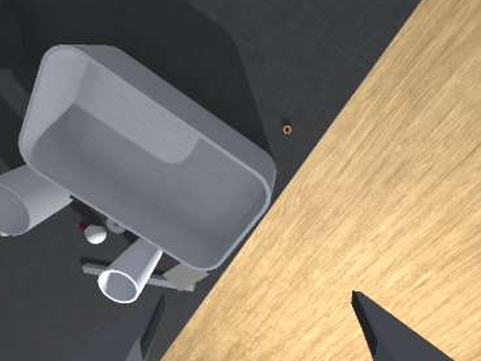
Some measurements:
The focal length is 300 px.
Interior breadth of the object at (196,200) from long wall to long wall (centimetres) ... 16.7 cm
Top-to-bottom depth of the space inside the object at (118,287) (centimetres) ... 8.4 cm
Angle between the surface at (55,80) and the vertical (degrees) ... 0 deg
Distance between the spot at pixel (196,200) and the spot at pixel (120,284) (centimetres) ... 17.5 cm
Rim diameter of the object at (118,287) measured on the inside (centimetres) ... 5.4 cm
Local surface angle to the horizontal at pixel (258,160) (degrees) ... 90 deg
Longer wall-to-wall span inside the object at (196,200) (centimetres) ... 28.6 cm
